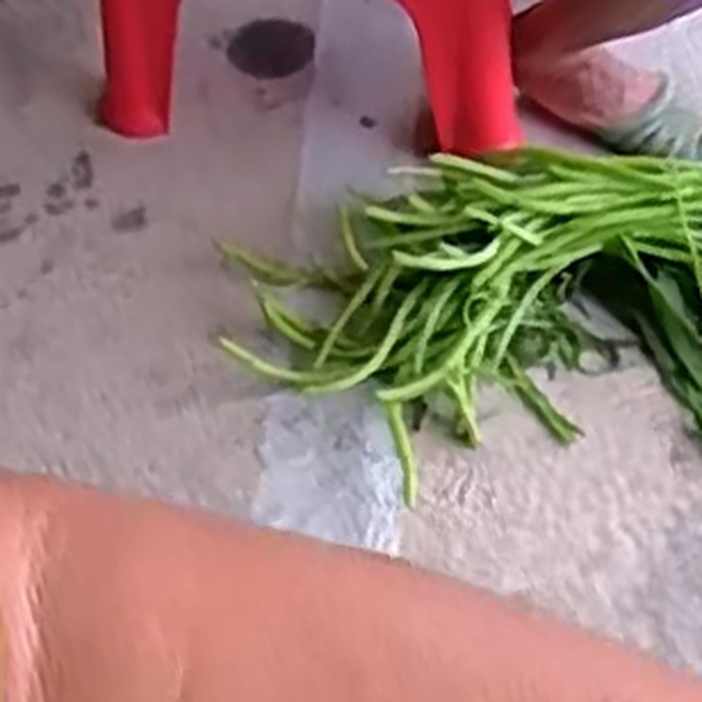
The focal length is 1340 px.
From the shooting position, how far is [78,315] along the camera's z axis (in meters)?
1.220

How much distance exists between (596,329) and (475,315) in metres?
0.137

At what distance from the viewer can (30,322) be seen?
4.019ft

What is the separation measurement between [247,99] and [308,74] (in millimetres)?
76

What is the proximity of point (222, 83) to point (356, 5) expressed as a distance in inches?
7.10

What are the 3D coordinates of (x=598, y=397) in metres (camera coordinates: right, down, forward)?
(0.207, 0.038, 1.118)

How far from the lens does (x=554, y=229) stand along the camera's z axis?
1.121 metres

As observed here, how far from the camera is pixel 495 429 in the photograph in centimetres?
109.8

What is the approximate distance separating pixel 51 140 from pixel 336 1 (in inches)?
13.17

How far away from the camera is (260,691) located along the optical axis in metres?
0.270

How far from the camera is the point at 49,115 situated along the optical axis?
134.9 centimetres

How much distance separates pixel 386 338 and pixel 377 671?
2.850 ft

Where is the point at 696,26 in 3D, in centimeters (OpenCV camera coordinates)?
(37.3, -35.0, 140.5)

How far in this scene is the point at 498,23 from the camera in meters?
1.218

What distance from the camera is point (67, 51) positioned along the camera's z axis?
4.669ft

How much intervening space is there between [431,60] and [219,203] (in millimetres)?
241

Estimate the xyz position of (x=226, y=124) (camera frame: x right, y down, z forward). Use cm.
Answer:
(-12.6, -23.0, 135.0)

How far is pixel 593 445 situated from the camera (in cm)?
109.0
